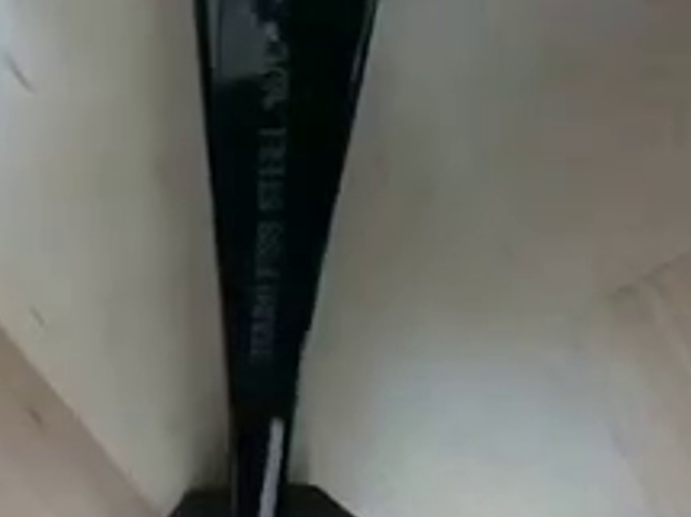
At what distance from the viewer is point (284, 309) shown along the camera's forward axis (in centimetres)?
9.7

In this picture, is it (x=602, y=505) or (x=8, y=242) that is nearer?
(x=8, y=242)

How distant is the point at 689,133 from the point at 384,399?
3.7 centimetres

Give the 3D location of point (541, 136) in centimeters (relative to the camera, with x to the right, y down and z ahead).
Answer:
(1.7, -1.1, 10.0)

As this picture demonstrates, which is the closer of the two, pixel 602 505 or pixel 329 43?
pixel 329 43

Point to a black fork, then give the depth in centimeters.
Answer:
[274, 146], 9.1 centimeters

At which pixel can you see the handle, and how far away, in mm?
(258, 403), 100 mm

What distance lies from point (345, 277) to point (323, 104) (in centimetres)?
1.8

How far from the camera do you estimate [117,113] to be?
3.58 inches

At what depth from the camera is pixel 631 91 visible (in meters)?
0.10

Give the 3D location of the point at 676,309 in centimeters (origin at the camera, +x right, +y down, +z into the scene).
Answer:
(3.2, 0.5, 11.0)

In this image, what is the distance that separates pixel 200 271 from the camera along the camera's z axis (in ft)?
0.32

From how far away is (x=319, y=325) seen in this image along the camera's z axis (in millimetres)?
102

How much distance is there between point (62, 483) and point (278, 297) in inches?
1.18

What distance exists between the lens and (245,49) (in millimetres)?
88

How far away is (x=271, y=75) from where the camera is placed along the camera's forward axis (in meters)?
0.09

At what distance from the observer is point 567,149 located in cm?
10.1

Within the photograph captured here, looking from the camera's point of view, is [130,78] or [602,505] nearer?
[130,78]
